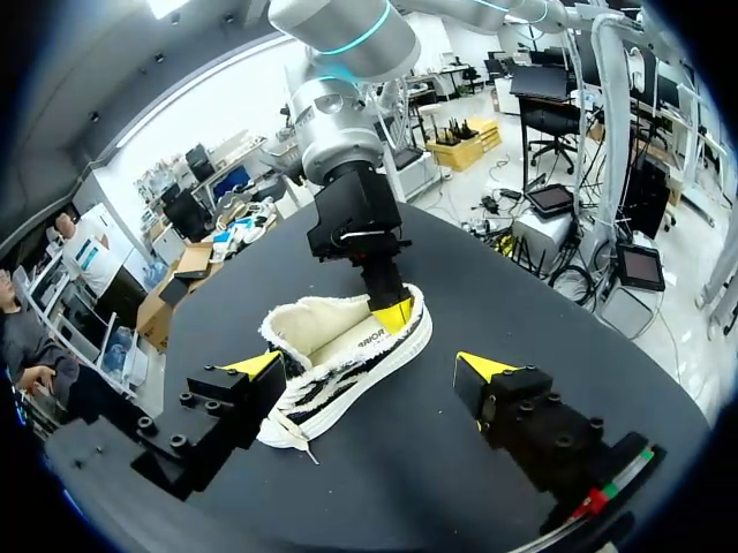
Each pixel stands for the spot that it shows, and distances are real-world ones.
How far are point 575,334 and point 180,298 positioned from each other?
5.213ft

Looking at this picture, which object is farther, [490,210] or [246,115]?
[246,115]

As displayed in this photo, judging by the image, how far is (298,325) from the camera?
0.23 m

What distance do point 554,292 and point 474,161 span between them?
2259mm

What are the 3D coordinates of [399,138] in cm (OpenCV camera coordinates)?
(22.8, -106.5, 175.9)

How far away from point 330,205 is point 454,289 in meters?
0.19

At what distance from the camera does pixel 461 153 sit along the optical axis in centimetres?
192.9

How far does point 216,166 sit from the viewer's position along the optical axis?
11.197 ft

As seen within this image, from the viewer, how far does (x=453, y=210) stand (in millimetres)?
1655

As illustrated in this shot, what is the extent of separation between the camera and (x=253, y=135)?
3585mm

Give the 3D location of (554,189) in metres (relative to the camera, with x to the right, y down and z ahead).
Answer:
(0.911, -0.404, 0.915)

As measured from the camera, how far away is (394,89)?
55.72 inches

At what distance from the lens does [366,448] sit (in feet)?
0.67

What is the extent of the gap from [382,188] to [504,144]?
9.091 ft

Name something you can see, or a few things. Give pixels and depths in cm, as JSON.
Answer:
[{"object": "shoe", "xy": [347, 358], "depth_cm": 19.8}]

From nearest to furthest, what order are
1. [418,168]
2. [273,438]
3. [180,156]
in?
[273,438] < [418,168] < [180,156]

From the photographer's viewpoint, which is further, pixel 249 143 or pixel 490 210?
pixel 249 143

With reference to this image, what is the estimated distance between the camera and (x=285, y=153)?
1.05m
